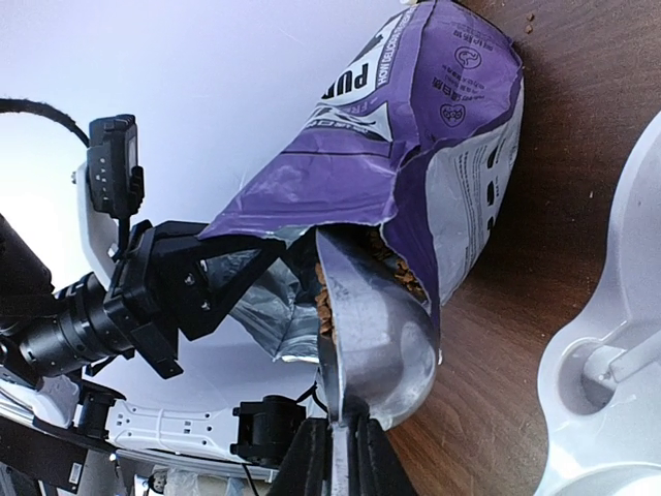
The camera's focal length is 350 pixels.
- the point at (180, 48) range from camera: 48.6 centimeters
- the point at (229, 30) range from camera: 50.3 centimeters
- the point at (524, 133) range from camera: 25.9 centimeters
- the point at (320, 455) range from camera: 7.1 centimeters
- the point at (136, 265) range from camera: 17.4 centimeters
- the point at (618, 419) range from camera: 9.9 centimeters
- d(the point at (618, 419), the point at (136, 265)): 24.6 centimeters
